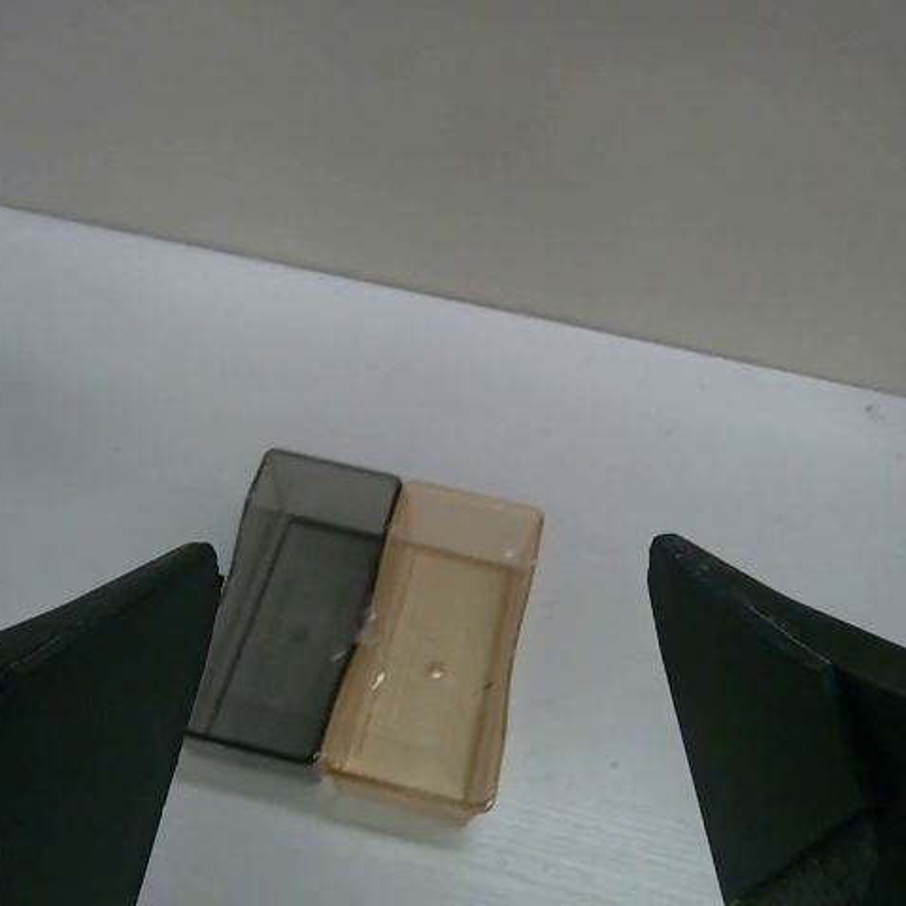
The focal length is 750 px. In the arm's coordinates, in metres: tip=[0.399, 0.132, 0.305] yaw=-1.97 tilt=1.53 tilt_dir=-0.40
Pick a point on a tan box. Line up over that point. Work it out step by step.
Tan box: at (436, 652)
Spot straight below the gripper: (411, 840)
Error right in the picture: about 0.012 m
Error up in the picture: about 0.098 m
Picture right, in the arm's axes = (cos(yaw), sin(yaw)) = (cos(-1.97), sin(-1.97)) = (-0.389, -0.921)
Picture up, in the arm's axes = (-sin(yaw), cos(yaw)) = (0.921, -0.389)
Move = error right * picture right + error up * picture up = 0.012 * (-0.389, -0.921) + 0.098 * (0.921, -0.389) = (0.086, -0.049) m
Target = tip + move = (0.399, 0.132) + (0.086, -0.049) = (0.485, 0.083) m
Distance to move = sqrt(0.086^2 + (-0.049)^2) = 0.099 m
Lined up before moving (within 0.02 m)? 0.099 >= 0.02, so no
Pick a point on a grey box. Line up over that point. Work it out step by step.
Grey box: at (295, 604)
Spot straight below the gripper: (411, 840)
Error right in the picture: about -0.072 m
Error up in the picture: about 0.124 m
Picture right, in the arm's axes = (cos(yaw), sin(yaw)) = (cos(-1.97), sin(-1.97)) = (-0.389, -0.921)
Picture up, in the arm's axes = (-sin(yaw), cos(yaw)) = (0.921, -0.389)
Move = error right * picture right + error up * picture up = -0.072 * (-0.389, -0.921) + 0.124 * (0.921, -0.389) = (0.142, 0.018) m
Target = tip + move = (0.399, 0.132) + (0.142, 0.018) = (0.541, 0.150) m
Distance to move = sqrt(0.142^2 + 0.018^2) = 0.143 m
Lined up before moving (within 0.02 m)? 0.143 >= 0.02, so no
